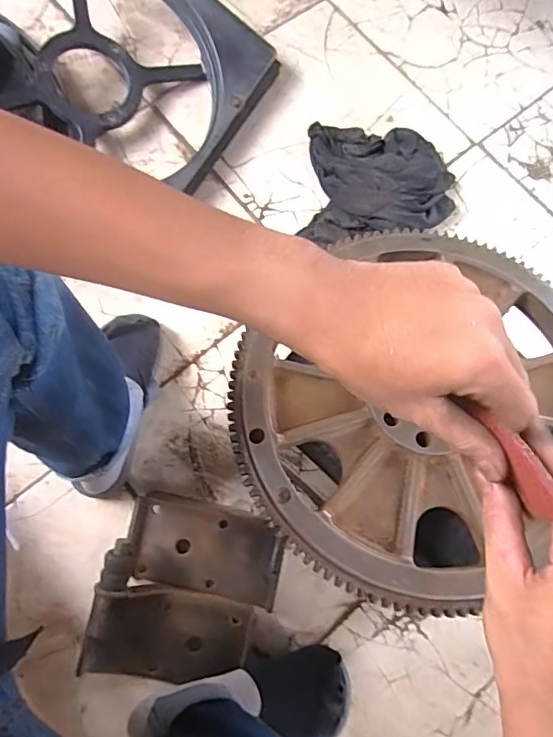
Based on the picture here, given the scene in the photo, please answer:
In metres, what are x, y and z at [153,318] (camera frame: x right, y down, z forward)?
(-0.178, -0.073, 0.725)

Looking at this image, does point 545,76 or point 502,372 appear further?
point 545,76

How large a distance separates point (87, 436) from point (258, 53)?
0.682 metres

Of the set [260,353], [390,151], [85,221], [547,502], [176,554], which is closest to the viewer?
[85,221]

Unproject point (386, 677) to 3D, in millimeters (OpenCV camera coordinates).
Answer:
(142, 402, 649)

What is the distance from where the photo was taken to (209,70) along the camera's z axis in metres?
0.857

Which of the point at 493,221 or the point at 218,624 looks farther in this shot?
the point at 493,221

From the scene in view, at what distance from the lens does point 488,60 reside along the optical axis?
926 mm

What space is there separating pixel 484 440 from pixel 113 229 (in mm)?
192

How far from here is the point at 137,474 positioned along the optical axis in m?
0.686

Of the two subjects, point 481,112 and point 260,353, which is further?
point 481,112

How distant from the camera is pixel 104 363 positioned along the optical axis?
0.475m

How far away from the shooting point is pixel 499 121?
89.1cm

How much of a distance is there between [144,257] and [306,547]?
0.255 metres

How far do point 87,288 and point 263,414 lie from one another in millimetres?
453

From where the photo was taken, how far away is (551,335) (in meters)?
0.429

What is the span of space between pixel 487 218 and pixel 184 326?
0.537 m

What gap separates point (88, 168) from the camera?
201mm

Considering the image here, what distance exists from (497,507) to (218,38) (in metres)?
0.848

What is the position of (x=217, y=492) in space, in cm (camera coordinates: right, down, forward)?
(-8.2, 17.1, 69.0)

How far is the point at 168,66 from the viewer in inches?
33.69

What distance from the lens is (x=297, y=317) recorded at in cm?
21.6

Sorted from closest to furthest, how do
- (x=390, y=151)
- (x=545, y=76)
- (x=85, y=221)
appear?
1. (x=85, y=221)
2. (x=390, y=151)
3. (x=545, y=76)
